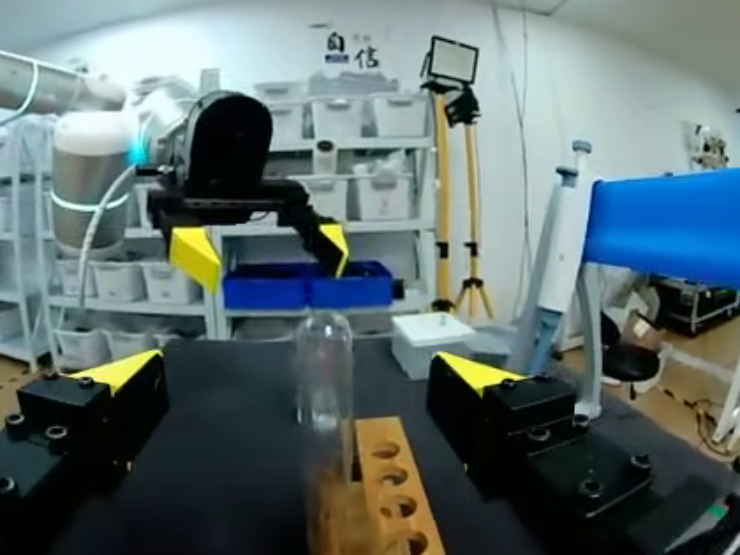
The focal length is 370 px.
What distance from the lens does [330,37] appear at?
2.142 m

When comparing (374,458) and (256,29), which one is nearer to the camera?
(374,458)

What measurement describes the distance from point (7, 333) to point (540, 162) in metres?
4.195

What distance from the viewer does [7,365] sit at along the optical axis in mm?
1632

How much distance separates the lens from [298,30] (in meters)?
2.104

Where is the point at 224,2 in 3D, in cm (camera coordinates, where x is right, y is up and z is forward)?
(-97.5, 197.4, 198.8)

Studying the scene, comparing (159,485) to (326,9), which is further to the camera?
(326,9)

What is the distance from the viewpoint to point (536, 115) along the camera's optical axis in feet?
7.931

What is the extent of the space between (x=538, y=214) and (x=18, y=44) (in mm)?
4564

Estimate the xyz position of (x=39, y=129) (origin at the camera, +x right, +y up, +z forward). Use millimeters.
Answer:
(-2059, 884, 1510)

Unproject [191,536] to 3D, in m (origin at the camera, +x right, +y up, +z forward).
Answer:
(-0.126, -0.215, 0.219)

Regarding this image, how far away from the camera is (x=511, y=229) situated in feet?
8.152

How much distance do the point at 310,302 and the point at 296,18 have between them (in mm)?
1930

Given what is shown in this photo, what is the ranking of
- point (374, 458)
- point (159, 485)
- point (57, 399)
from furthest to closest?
1. point (159, 485)
2. point (374, 458)
3. point (57, 399)

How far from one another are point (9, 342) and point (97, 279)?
1.182 metres

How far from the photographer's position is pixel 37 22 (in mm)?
1443

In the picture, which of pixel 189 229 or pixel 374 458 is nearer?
pixel 189 229

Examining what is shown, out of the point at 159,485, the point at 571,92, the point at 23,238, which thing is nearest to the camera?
the point at 159,485

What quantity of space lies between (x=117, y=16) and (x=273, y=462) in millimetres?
3155

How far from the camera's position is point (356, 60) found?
7.192 feet

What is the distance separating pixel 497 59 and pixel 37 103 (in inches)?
110.26

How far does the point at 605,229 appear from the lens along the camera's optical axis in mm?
260

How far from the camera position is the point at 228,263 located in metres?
2.081
